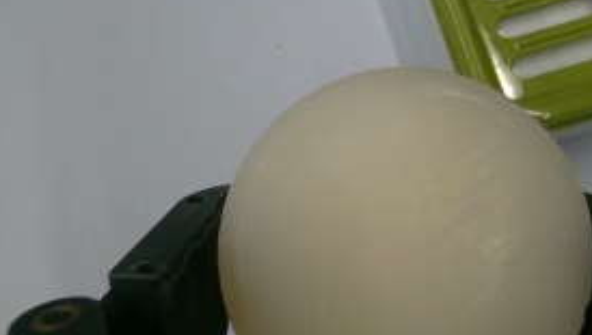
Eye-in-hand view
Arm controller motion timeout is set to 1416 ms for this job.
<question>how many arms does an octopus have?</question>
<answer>Eight</answer>
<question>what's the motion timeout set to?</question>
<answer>The motion timeout is 1416 ms.</answer>
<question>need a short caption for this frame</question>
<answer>Wrist camera close-up of a smooth, rounded item at the gripper.</answer>
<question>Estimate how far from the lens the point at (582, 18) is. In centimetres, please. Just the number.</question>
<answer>16.8</answer>
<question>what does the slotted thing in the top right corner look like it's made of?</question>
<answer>Shiny plastic, by the look of it</answer>
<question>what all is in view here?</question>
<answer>A round cream object between dark gripper parts, and part of a green slotted item on a pale surface.</answer>
